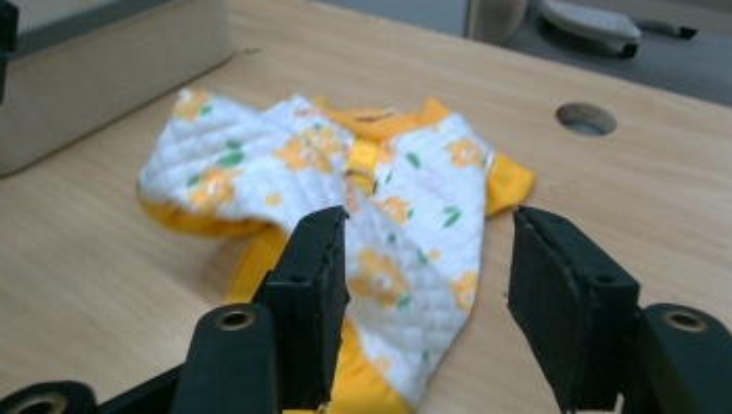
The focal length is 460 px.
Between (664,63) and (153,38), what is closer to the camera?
(153,38)

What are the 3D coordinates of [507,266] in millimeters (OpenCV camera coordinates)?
(83, 35, 262)

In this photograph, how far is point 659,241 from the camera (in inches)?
10.64

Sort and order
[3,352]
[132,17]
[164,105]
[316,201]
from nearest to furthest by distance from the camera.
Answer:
[316,201], [3,352], [132,17], [164,105]

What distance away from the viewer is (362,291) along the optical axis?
20.1 cm

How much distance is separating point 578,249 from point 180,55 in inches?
15.94

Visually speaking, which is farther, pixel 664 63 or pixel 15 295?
pixel 664 63

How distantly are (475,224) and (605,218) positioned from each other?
0.094m

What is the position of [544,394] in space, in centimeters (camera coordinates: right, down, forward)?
(8.4, 8.8, 20.7)

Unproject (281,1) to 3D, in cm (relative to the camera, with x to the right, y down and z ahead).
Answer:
(-10.3, -25.4, 56.7)

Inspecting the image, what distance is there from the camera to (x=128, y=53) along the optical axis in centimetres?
36.4

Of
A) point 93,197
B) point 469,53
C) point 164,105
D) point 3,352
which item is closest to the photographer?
point 3,352

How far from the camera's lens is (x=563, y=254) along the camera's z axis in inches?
3.06

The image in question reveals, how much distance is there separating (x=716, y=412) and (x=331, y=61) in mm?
441

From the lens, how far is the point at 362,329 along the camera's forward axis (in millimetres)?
205

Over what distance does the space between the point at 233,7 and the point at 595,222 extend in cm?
47.9

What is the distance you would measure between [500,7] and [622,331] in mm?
1639

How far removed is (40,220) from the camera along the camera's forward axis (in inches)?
11.98

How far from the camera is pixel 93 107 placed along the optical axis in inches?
14.18

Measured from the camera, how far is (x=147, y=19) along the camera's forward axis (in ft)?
1.195

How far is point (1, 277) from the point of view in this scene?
0.891 ft

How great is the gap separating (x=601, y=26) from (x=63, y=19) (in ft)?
5.516

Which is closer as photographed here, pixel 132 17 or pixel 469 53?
pixel 132 17
